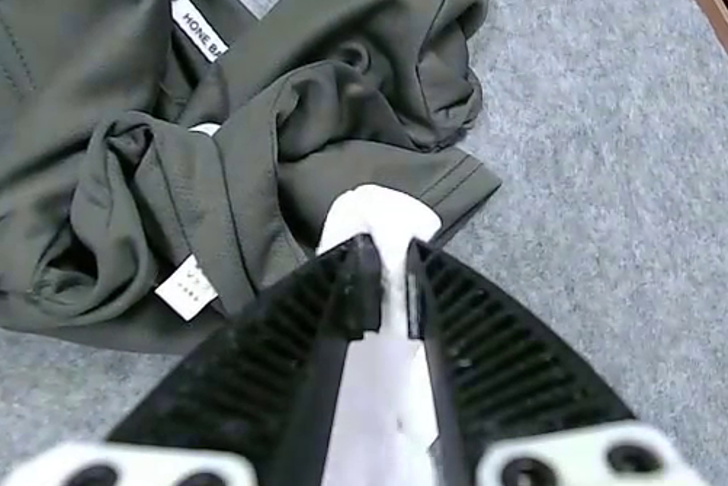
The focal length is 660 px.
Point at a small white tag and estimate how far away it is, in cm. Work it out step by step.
Position in the image: (188, 291)
Endpoints: (172, 272), (204, 305)
Apparent span = sqrt((204 - 172)^2 + (305 - 272)^2) = 46 px
Physical span: about 1.4 cm
Distance from the camera = focal length * physical span / apparent span = 660 * 1.4 / 46 = 20.1 cm
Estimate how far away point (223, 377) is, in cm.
9.0
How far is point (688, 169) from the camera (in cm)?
32.9
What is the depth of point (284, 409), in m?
0.09
